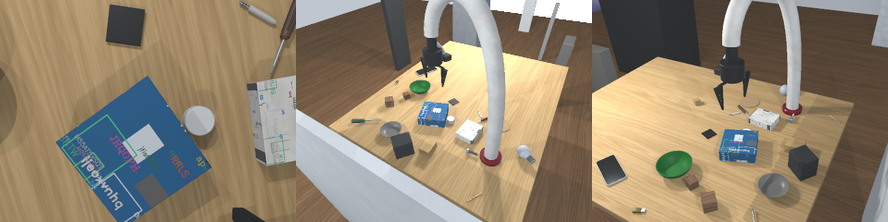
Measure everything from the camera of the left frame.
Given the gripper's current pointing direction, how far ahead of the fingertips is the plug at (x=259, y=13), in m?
about 0.201 m

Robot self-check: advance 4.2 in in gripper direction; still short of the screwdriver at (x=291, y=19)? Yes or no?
yes

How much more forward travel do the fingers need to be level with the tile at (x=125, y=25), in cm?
about 20.3 cm

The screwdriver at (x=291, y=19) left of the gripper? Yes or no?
no

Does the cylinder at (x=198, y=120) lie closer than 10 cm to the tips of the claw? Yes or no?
no

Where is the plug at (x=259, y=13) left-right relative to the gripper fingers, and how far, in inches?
right 6.3 in

